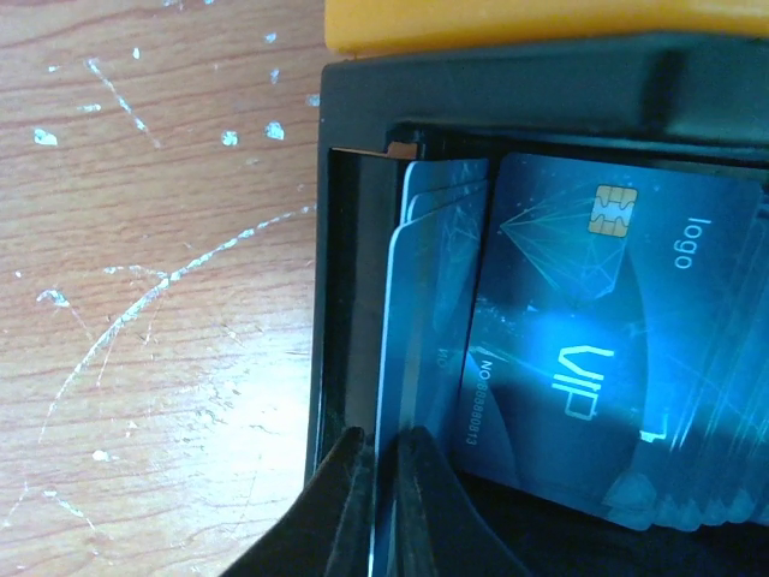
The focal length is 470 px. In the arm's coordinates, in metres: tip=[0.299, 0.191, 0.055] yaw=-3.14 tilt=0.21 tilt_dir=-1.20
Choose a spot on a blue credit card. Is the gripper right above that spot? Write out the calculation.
Blue credit card: pixel (609, 259)
Where the gripper would land: (391, 446)
Offset right in the image ≈ 0.048 m
Offset up in the image ≈ 0.034 m
Image right, in the arm's axes = (cos(yaw), sin(yaw)) = (cos(-3.14), sin(-3.14)) = (-1.000, -0.002)
Image up, in the arm's axes = (-sin(yaw), cos(yaw)) = (0.002, -1.000)
Move = offset right * image right + offset up * image up = 0.048 * (-1.000, -0.002) + 0.034 * (0.002, -1.000) = (-0.048, -0.034) m
New position = tip + move = (0.299, 0.191) + (-0.048, -0.034) = (0.251, 0.157) m
Length of the move = sqrt((-0.048)^2 + (-0.034)^2) = 0.059 m
Lined up (within 0.02 m)? 0.059 >= 0.02, so no
